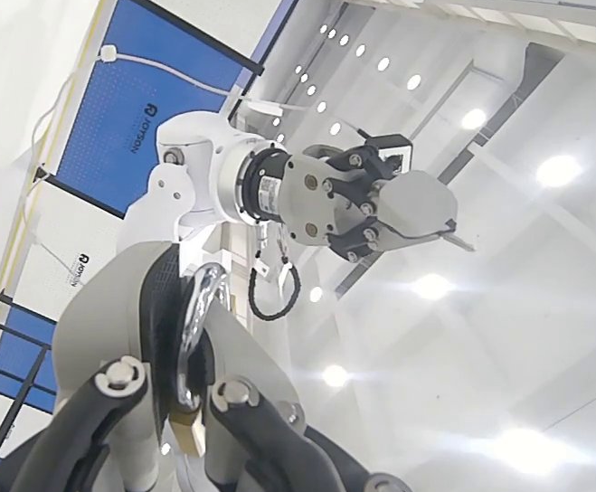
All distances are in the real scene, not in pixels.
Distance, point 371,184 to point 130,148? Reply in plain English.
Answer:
Taking depth into account, point 371,184 and point 130,148 are 123.2 in apart.
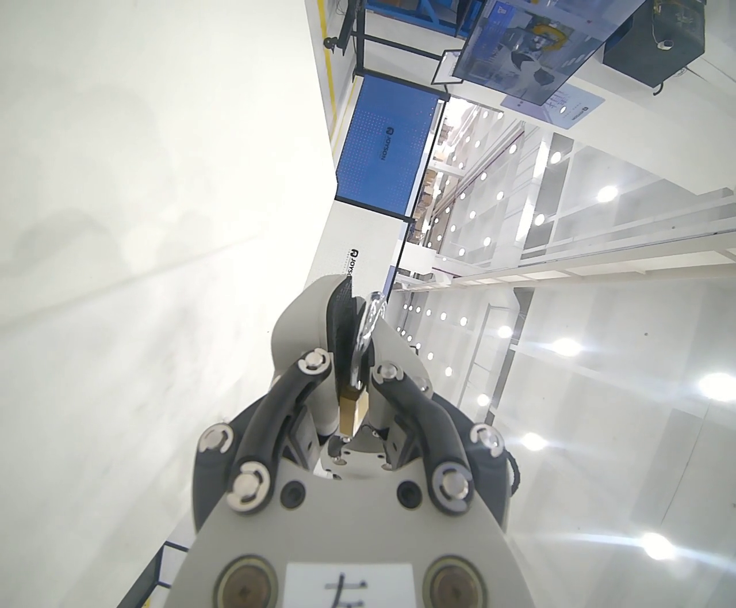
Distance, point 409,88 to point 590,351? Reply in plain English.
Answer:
Taking depth into account, point 409,88 and point 590,351 are 222.3 in apart.
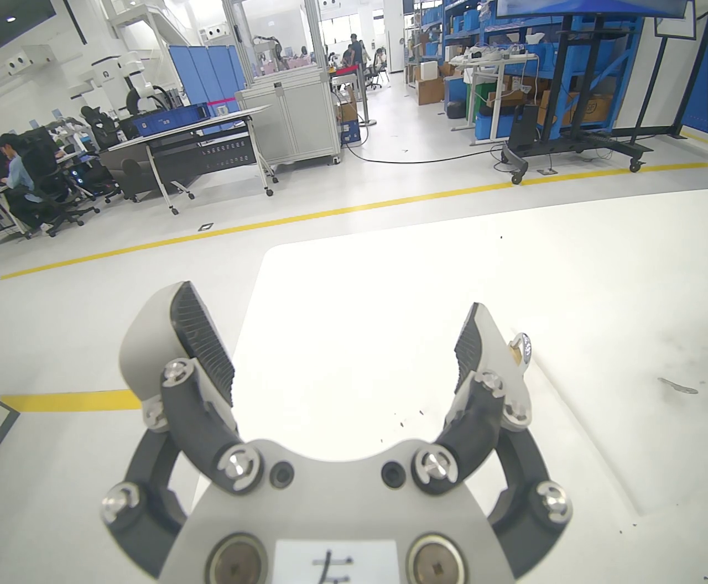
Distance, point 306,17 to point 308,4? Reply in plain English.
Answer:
Taking depth into account, point 306,17 and point 308,4 are 6.7 in apart.
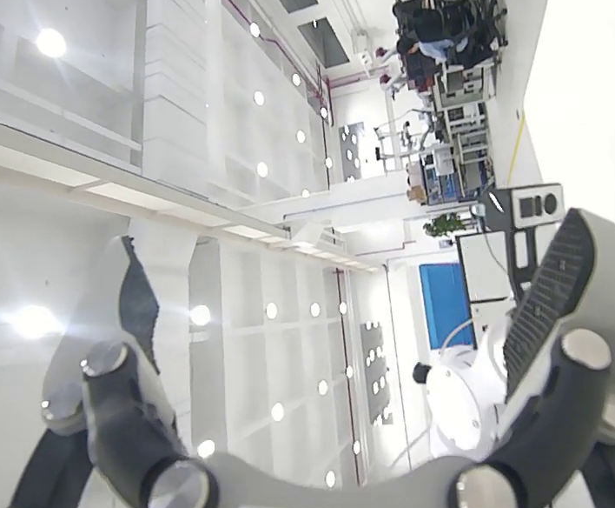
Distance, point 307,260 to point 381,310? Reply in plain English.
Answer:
Taking depth into account, point 307,260 and point 381,310 are 58.3 in apart.
